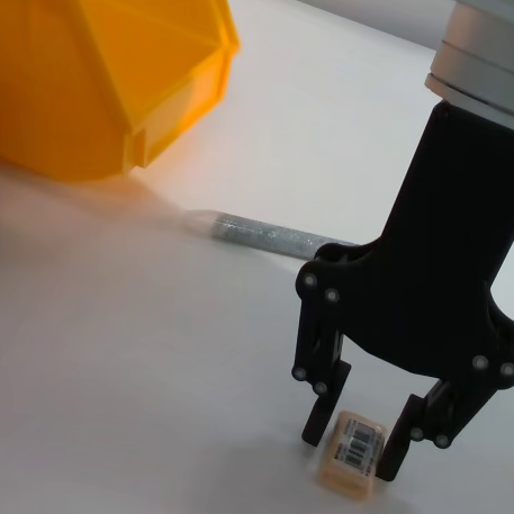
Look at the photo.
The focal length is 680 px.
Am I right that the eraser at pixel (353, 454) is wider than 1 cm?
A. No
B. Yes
B. Yes

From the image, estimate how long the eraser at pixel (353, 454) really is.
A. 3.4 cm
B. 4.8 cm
A. 3.4 cm

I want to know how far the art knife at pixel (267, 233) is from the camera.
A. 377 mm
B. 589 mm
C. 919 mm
A. 377 mm

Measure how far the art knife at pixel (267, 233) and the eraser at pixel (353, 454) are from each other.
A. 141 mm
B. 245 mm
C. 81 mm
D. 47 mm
A. 141 mm

